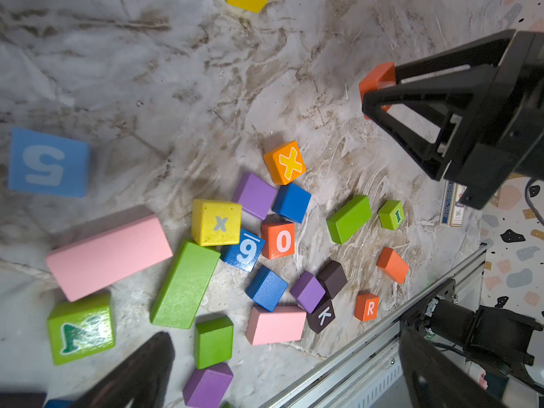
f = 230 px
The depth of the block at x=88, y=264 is 13.9 cm.
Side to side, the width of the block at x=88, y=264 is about 3.0 cm.
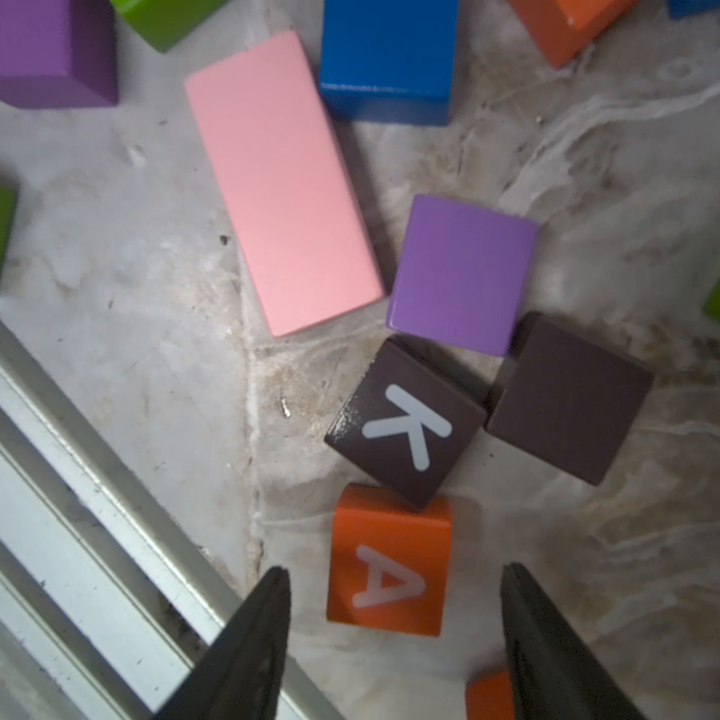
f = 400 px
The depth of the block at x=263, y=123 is 9.2 cm.
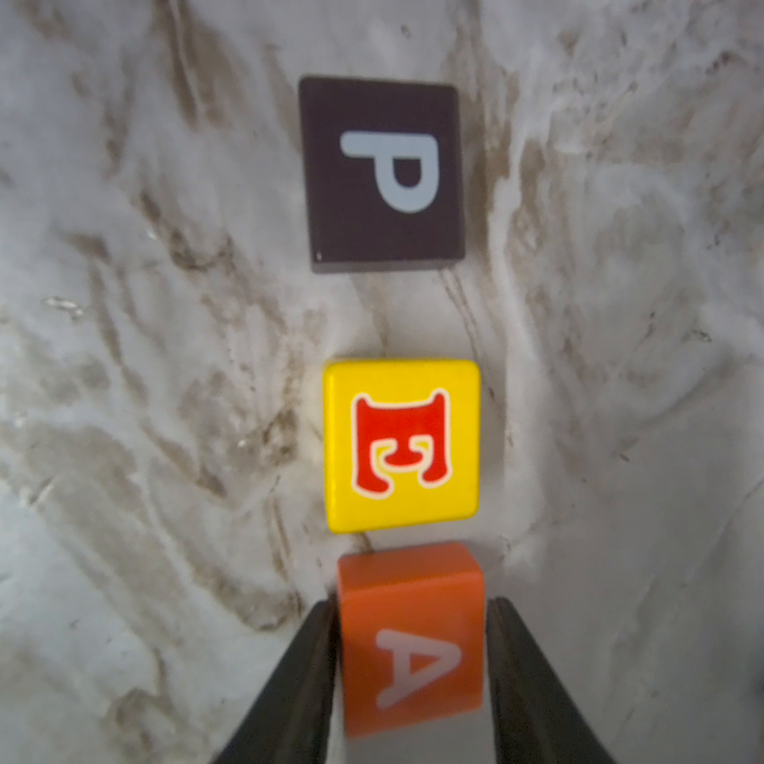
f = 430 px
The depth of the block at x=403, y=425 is 7.9 cm.
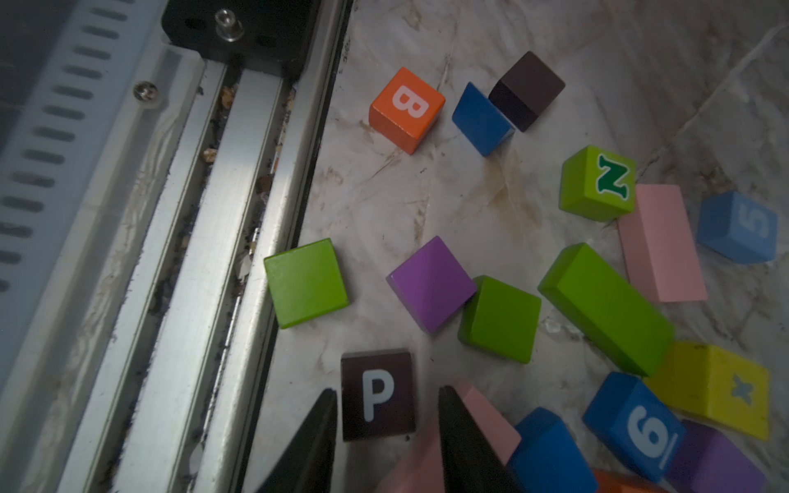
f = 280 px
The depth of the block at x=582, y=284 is 13.4 cm.
